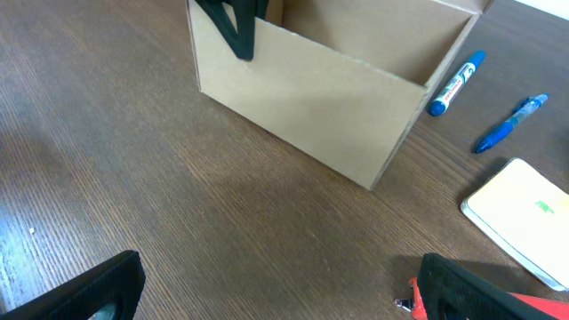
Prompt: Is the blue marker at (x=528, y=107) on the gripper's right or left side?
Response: Right.

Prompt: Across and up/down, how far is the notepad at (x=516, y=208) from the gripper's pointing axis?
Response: 18.3 cm to the right / 5.6 cm down.

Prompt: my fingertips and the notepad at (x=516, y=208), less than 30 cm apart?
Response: Yes.

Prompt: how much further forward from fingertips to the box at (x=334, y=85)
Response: 12.0 cm.

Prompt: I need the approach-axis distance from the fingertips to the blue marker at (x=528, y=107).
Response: 22.9 cm.

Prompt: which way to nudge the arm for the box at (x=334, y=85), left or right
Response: Right.

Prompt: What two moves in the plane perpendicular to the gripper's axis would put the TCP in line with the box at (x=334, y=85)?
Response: 3.4 cm to the right / 3.7 cm up.

